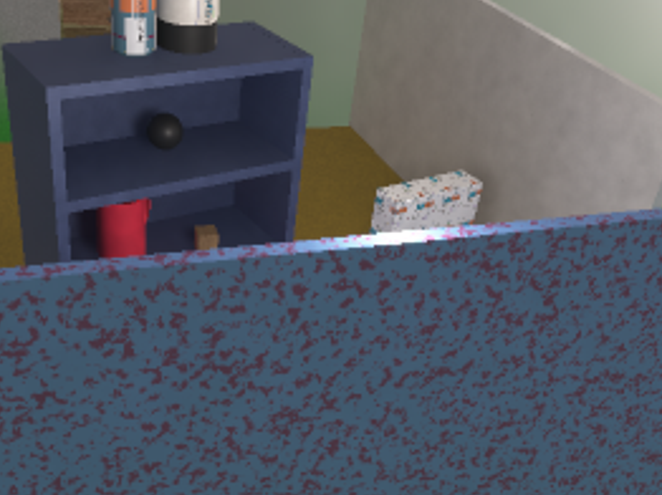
**Question:** between the mug @ column 122, row 228 and the spot at column 317, row 175 which is further from camera
**Answer:** The spot at column 317, row 175

**Question:** How far away from the viewer does the jar @ column 132, row 1 sit in feet?
**Answer:** 3.8 feet

**Question:** Length of the straight line joining the mug @ column 122, row 228 and the jar @ column 132, row 1 in feet?
**Answer:** 1.1 feet

**Question:** What's the difference between how far the spot at column 281, row 51 is and how far the spot at column 107, row 79 is from the camera in feet?
**Answer:** 0.6 feet

**Question:** Give an estimate of the distance between the spot at column 107, row 364 and the spot at column 107, row 79. [feet]
**Answer:** 1.6 feet

**Question:** the depth at the spot at column 183, row 114 in feet?
**Answer:** 4.7 feet

**Question:** camera to the spot at column 334, row 132 distance pls
[feet]
**Answer:** 7.9 feet

**Question:** Which is further off, the spot at column 183, row 13 or the spot at column 107, row 364?
**Answer:** The spot at column 183, row 13

